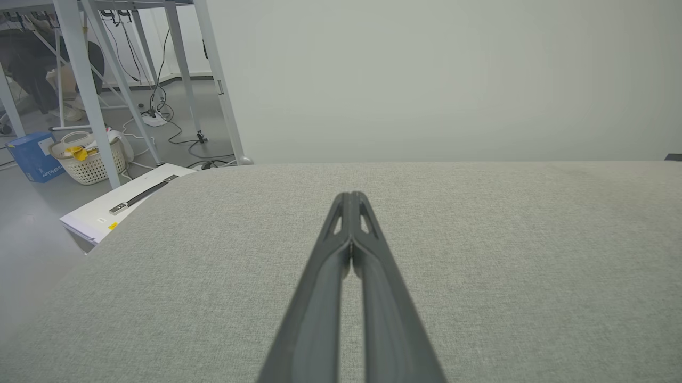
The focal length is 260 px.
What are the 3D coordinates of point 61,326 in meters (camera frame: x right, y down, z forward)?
(-0.245, 0.127, 0.212)

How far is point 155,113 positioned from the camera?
157.3 cm

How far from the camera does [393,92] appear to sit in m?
0.561

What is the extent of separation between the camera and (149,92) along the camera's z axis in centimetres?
210.6

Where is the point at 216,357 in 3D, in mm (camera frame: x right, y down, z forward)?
(-92, 130, 188)

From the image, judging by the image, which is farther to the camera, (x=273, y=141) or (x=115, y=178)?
(x=115, y=178)

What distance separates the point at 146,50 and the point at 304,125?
6.154 ft

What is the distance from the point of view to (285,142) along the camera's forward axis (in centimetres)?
66.1

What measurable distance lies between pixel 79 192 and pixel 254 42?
101.5 cm

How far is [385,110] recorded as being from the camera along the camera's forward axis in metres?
0.587

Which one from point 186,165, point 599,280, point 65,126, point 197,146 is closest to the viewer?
point 599,280

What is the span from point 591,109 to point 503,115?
184mm

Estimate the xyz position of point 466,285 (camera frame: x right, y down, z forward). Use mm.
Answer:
(111, 91, 226)

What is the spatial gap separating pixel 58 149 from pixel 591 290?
157.2 cm

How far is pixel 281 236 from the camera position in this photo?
285 mm

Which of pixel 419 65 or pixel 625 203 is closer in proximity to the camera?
pixel 625 203

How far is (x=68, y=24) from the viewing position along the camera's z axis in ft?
2.119

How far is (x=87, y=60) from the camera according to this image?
27.77 inches

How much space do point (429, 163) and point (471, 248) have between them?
0.193 m

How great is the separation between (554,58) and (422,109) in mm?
263

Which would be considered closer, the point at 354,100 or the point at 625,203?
the point at 625,203

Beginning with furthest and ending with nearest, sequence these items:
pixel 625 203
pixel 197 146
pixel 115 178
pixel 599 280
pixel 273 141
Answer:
pixel 197 146
pixel 115 178
pixel 273 141
pixel 625 203
pixel 599 280

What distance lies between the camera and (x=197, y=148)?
1262 mm
